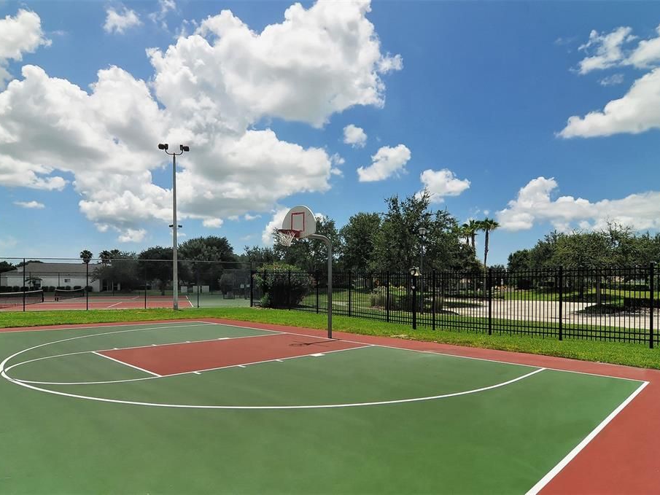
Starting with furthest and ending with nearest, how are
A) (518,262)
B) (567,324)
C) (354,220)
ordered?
1. (518,262)
2. (354,220)
3. (567,324)

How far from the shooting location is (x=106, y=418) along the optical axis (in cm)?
609

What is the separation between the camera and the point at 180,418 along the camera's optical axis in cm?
613

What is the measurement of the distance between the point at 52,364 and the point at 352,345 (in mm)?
8111

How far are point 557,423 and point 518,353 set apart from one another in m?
6.23

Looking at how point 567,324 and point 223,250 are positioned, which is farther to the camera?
point 223,250

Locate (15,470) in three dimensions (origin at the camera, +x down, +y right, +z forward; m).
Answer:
(2.38, -3.35, 4.46)

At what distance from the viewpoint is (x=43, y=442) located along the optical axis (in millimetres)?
5211

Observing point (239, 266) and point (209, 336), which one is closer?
point (209, 336)

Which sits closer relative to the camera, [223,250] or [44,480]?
[44,480]

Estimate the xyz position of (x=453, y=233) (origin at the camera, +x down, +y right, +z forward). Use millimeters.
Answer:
(-948, 8606, 28969)

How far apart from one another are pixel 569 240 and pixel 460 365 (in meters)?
21.7

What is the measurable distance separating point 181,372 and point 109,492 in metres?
5.35

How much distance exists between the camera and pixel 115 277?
1425 inches

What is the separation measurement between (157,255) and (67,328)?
4746 centimetres

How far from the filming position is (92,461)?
15.3ft

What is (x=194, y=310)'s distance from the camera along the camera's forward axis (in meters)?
24.5

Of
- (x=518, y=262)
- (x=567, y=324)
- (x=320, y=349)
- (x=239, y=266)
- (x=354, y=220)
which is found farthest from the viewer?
(x=518, y=262)

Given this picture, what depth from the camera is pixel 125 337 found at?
48.1 feet

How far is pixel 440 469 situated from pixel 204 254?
69.6 meters

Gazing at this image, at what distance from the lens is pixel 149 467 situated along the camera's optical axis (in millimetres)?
4514

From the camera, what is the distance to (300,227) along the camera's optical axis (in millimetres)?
16583

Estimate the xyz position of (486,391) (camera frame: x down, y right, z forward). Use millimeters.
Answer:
(2652, 2864, 7656)
